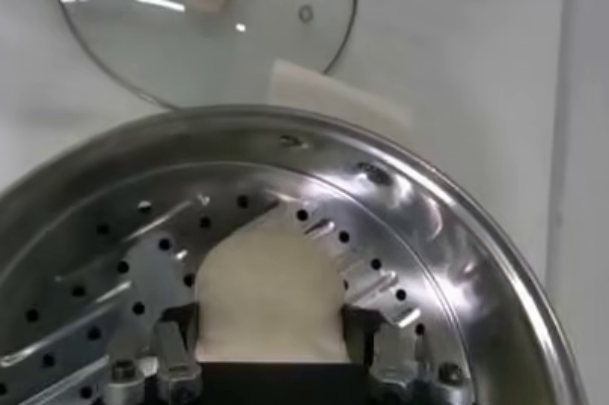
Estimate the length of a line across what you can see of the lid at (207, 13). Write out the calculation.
Physical size ~ 26.2 cm
Edges: (65, 13), (353, 13)
Size in the image = 353 - 65 = 288 px
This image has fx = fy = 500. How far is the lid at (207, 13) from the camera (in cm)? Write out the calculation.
Depth = focal length * physical size / size in the image = 500 * 26.2 / 288 = 45.5 cm
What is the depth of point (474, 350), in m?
0.269
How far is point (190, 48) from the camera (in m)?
0.436
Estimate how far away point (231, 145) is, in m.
0.242
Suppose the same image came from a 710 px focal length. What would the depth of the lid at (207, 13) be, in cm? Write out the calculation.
Depth = focal length * physical size / size in the image = 710 * 26.2 / 288 = 64.6 cm
